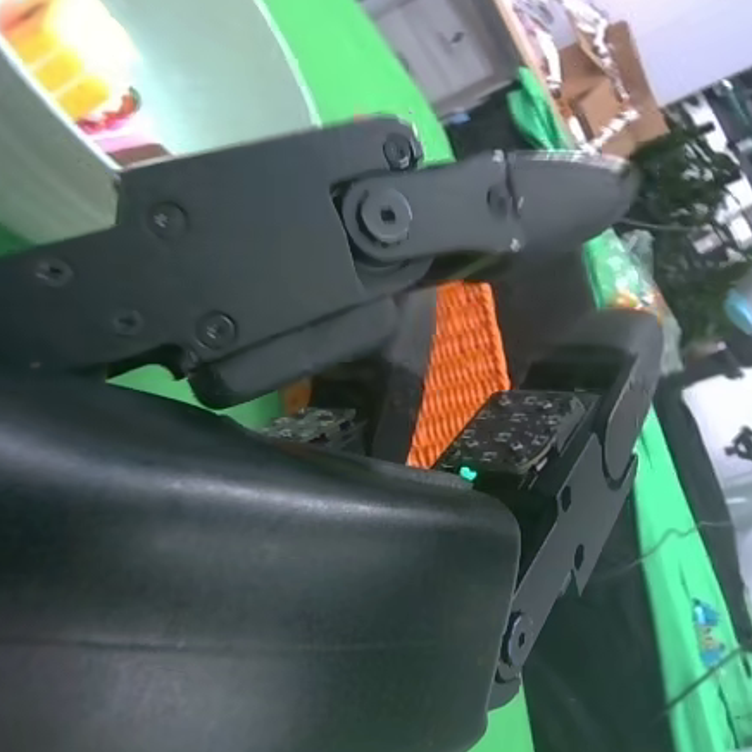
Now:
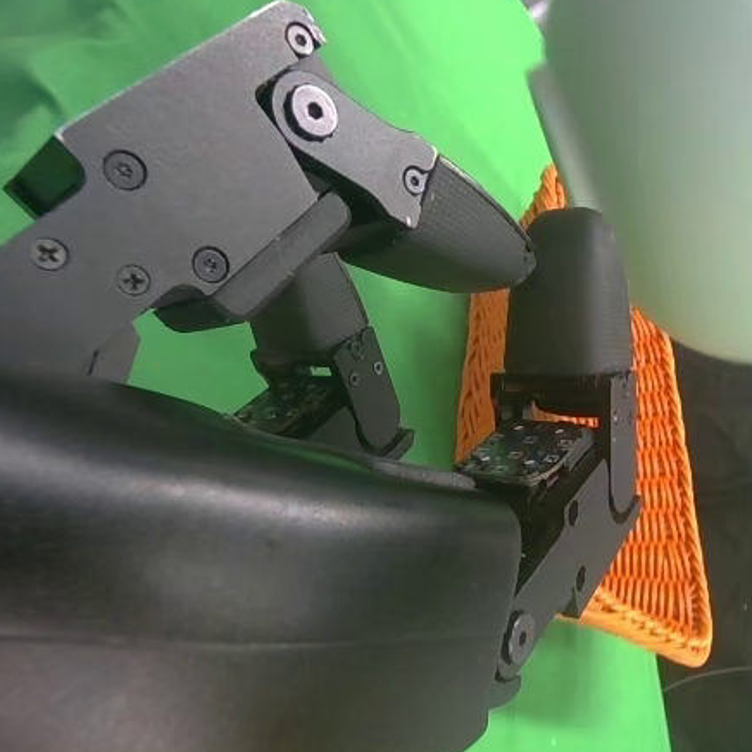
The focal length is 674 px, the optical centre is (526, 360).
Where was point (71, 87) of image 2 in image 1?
out of view
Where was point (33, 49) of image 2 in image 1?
out of view
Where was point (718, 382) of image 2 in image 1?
[546, 327]
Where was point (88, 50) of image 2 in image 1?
out of view
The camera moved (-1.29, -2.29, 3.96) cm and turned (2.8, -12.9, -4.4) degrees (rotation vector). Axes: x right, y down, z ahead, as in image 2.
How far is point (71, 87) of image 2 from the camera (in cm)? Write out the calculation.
Match in image 1: out of view, so can't triangulate
Depth ≈ 25.2 cm
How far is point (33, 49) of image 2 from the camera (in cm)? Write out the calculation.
Match in image 1: out of view, so can't triangulate
Depth ≈ 24.7 cm
